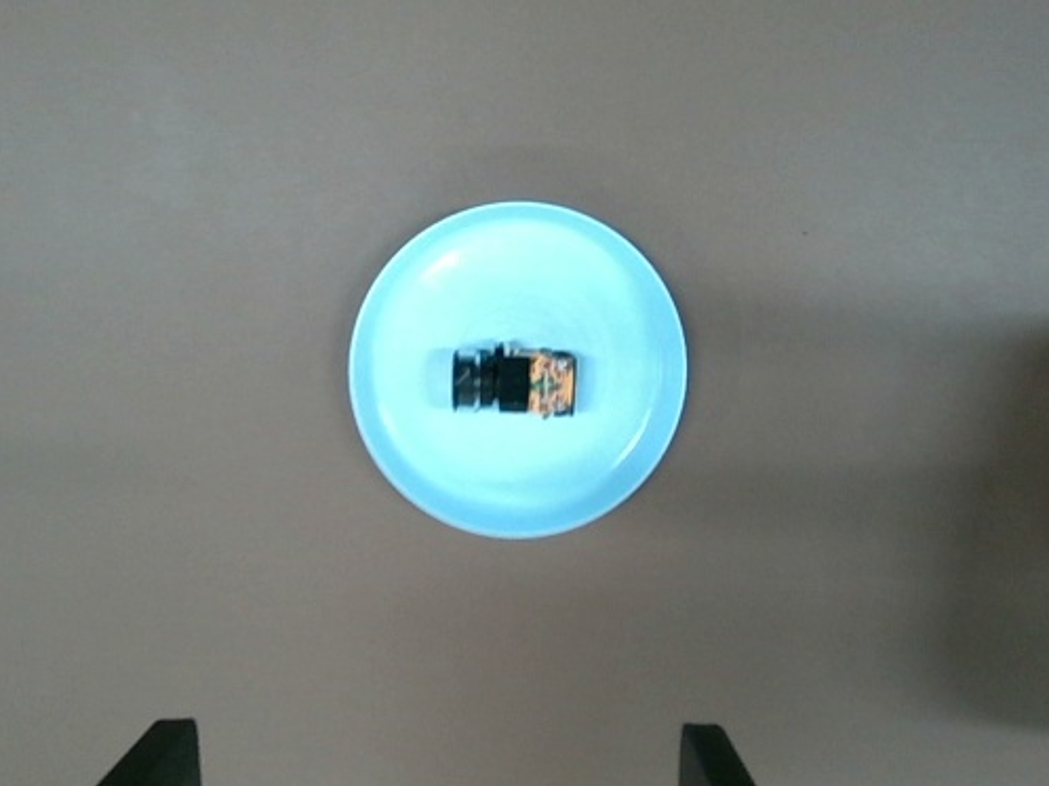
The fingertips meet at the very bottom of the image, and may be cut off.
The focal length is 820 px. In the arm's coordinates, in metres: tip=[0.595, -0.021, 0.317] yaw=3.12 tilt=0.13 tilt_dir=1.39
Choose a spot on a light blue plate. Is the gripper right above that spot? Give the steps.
Light blue plate: at (519, 272)
Spot straight below the gripper: (484, 453)
Error right in the picture ≈ 0.021 m
Error up in the picture ≈ 0.100 m
Picture right, in the arm's axes = (cos(yaw), sin(yaw)) = (cos(3.12), sin(3.12)) = (-1.000, 0.022)
Picture up, in the arm's axes = (-sin(yaw), cos(yaw)) = (-0.022, -1.000)
Move = error right * picture right + error up * picture up = 0.021 * (-1.000, 0.022) + 0.100 * (-0.022, -1.000) = (-0.023, -0.100) m
Goal = tip + move = (0.595, -0.021) + (-0.023, -0.100) = (0.572, -0.121) m
Length of the move = sqrt((-0.023)^2 + (-0.100)^2) = 0.103 m
Lined up (within 0.02 m)? 0.103 >= 0.02, so no
